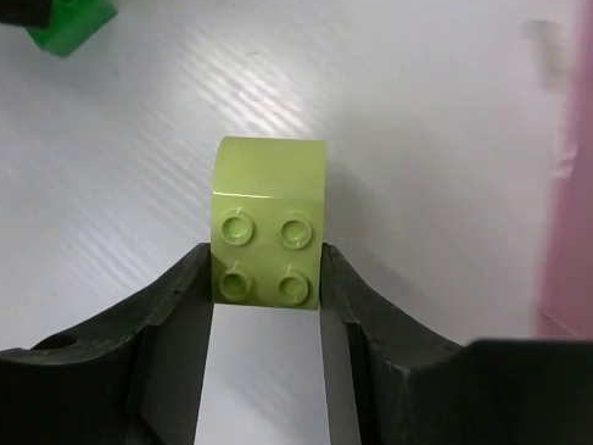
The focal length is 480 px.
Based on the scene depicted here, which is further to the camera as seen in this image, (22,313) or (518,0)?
(22,313)

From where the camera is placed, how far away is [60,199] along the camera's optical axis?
21.1cm

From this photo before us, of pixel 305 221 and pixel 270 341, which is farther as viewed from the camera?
pixel 270 341

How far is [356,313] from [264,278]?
0.048m

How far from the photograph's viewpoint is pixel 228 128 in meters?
0.204

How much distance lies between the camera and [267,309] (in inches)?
8.46

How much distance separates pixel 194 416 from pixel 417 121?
0.144 meters

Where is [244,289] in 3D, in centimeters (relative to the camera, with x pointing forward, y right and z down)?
(13.7, -1.5, 1.9)

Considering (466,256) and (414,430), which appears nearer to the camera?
(414,430)

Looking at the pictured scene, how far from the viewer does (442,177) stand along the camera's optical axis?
20.3 centimetres

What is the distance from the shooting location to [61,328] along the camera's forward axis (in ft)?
0.723

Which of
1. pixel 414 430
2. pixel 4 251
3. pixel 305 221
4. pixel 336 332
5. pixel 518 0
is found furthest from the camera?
pixel 4 251

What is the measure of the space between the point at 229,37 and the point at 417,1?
7.9 centimetres

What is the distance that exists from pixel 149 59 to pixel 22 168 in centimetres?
7.6

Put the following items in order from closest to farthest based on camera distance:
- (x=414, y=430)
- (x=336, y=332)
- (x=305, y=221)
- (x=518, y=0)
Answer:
(x=414, y=430) < (x=336, y=332) < (x=305, y=221) < (x=518, y=0)

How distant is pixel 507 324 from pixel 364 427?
0.172 m

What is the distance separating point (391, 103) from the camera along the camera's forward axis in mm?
200

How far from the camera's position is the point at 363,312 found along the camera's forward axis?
9.2 cm

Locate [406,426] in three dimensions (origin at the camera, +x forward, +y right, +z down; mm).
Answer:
(53, 12, 22)

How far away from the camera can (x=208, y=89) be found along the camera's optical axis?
202 mm

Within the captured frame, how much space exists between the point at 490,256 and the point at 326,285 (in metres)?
0.119

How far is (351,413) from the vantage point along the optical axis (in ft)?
0.234

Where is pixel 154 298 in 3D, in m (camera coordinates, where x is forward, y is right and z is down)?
(0.098, -0.029, 0.015)
